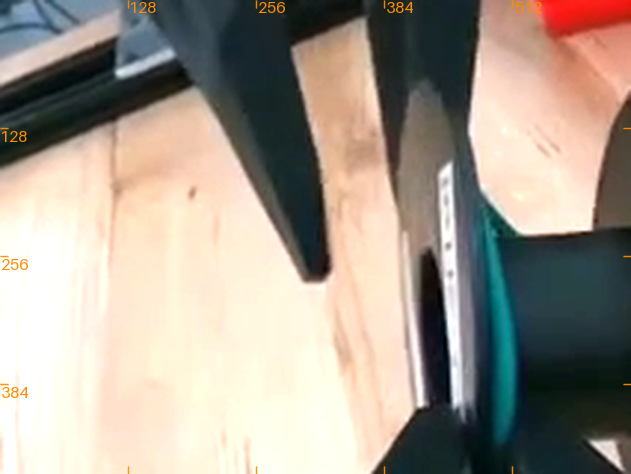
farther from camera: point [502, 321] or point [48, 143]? Point [48, 143]
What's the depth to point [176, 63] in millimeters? Roughly 532 mm
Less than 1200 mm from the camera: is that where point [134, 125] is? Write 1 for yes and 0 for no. 1
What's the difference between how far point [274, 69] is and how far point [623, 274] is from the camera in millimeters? Roughly 25 mm
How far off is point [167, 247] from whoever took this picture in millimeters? Roughly 417 mm
